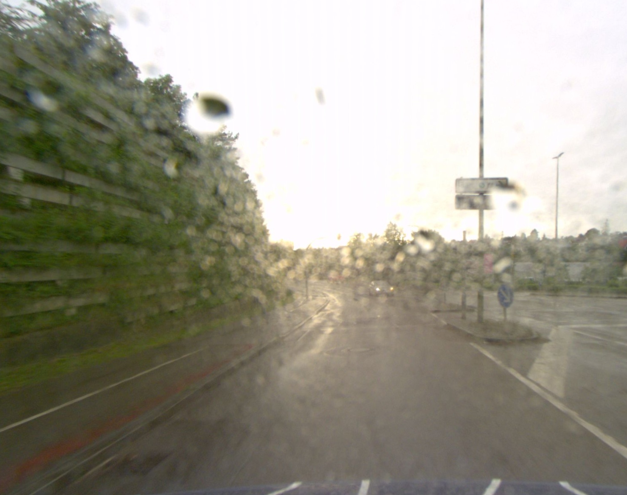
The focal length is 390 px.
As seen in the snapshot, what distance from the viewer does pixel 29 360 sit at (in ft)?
24.5

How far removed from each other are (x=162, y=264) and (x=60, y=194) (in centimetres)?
333

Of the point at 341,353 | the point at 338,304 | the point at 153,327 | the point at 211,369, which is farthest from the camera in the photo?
the point at 338,304

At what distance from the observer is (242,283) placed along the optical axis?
23.0 m

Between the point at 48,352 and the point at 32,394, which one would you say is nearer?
the point at 32,394

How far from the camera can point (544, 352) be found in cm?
757

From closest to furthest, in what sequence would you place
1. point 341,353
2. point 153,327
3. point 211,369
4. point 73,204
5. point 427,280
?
point 211,369
point 341,353
point 73,204
point 153,327
point 427,280

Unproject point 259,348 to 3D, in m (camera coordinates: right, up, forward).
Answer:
(-1.18, -2.38, 9.08)

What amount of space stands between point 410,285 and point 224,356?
4356cm

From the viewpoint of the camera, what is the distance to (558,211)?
1047 inches

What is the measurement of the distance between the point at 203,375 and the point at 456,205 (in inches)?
339

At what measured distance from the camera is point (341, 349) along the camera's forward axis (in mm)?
9400

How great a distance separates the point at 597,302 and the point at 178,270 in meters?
25.1

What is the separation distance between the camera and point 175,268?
44.0 ft

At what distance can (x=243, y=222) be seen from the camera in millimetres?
25032

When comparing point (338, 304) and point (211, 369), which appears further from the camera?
point (338, 304)

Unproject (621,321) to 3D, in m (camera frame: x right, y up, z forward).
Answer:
(11.10, -2.60, 12.26)

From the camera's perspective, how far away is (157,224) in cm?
1415

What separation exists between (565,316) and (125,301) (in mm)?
15682

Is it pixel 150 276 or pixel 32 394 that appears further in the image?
pixel 150 276

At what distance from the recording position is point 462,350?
8.32 m

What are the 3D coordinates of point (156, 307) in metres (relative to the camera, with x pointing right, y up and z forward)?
(-4.43, -1.79, 11.81)

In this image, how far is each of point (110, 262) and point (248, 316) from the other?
8997mm
